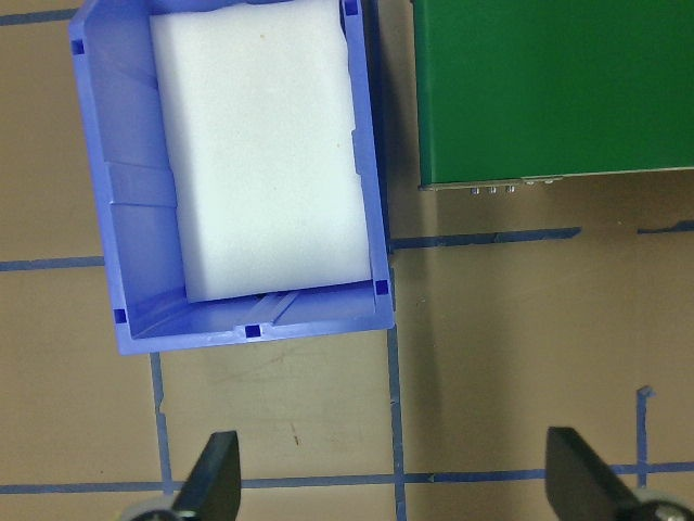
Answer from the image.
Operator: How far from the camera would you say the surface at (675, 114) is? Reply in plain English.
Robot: Estimated at 391 mm.
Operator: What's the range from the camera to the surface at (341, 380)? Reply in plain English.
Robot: Its depth is about 505 mm.
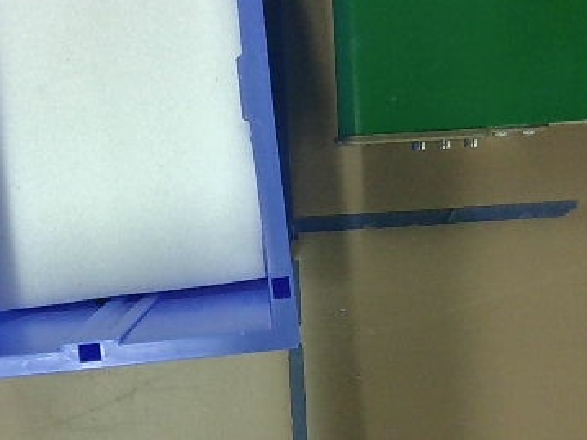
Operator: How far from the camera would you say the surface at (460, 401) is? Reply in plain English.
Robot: Estimated at 505 mm.
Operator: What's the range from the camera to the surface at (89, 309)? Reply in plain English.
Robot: Its depth is about 458 mm.
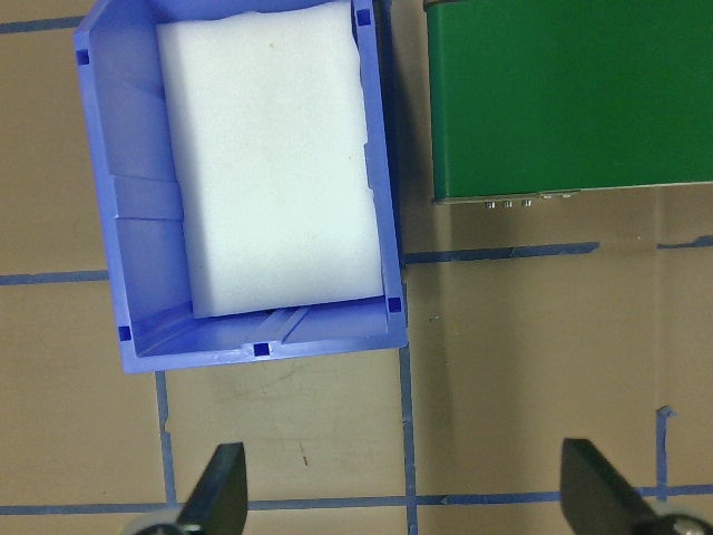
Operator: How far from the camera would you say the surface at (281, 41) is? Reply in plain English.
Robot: Estimated at 442 mm.
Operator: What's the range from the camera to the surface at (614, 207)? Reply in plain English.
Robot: Its depth is about 470 mm.
